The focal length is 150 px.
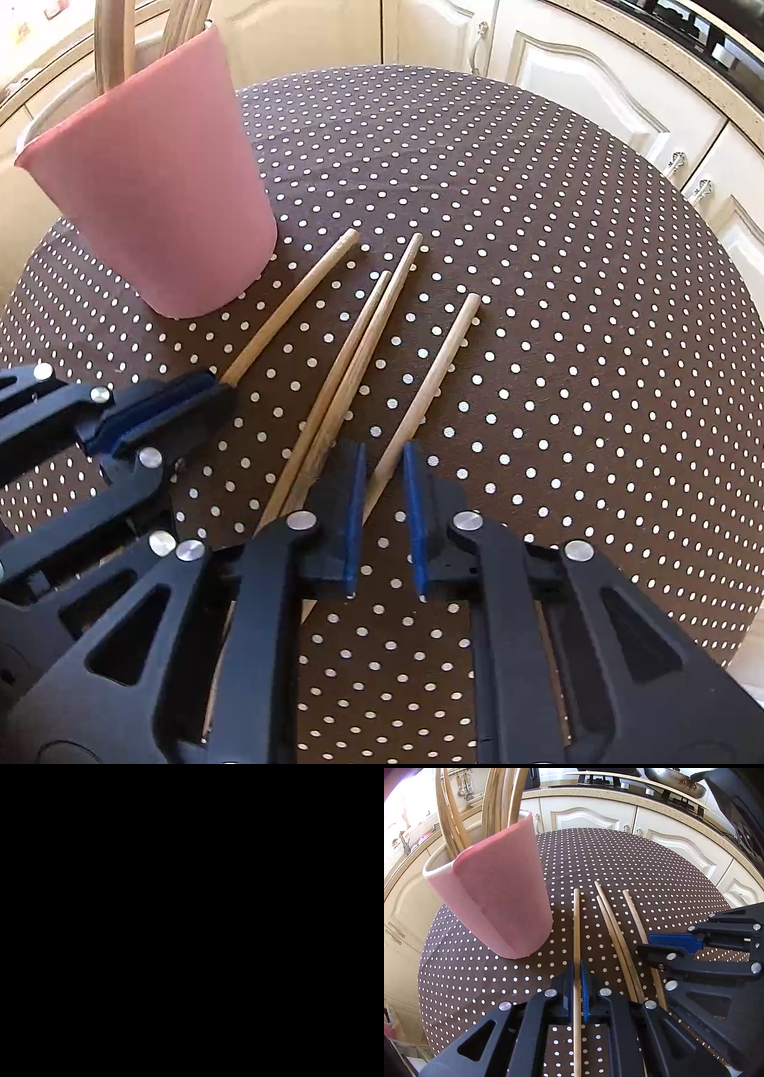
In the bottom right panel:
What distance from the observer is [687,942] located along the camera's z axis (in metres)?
0.096

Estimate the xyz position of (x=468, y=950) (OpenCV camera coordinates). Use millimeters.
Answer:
(-121, 27, 133)

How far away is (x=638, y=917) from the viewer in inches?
5.94

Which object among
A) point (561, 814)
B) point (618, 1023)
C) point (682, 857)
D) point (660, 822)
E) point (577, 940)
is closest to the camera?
point (618, 1023)

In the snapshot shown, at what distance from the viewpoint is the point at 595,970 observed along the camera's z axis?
12.3cm

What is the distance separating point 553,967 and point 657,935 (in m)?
0.099

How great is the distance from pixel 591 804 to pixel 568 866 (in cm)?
40.0

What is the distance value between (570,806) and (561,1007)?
61.2 centimetres

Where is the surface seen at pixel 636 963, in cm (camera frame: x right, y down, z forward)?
(5.7, 3.4, 12.5)

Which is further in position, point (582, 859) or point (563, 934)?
point (582, 859)

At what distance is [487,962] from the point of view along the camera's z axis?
126 millimetres

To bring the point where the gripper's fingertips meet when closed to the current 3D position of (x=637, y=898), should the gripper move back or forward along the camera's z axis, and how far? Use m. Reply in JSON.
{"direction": "forward", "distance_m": 0.035}

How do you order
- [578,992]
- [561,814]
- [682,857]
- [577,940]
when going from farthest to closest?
[561,814], [682,857], [577,940], [578,992]

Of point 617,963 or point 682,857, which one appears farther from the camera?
point 682,857

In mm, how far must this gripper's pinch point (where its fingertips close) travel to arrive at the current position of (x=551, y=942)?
31

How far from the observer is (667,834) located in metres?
0.346

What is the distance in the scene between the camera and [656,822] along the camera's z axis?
0.332m

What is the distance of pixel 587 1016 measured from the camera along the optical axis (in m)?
0.064

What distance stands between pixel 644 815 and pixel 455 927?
1.847 feet

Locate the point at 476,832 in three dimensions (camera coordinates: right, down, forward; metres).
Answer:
(-0.077, -0.074, 0.076)

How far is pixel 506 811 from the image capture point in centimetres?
7.1

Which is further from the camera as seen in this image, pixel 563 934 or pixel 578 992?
pixel 563 934

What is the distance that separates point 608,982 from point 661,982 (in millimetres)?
53

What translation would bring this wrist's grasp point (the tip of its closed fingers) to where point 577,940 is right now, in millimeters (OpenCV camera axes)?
(2, -22, 5)

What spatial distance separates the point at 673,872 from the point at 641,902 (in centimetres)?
11.8

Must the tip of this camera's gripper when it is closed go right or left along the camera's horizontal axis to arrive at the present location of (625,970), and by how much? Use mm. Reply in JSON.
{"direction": "right", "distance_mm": 45}

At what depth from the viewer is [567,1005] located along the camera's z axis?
0.072 m
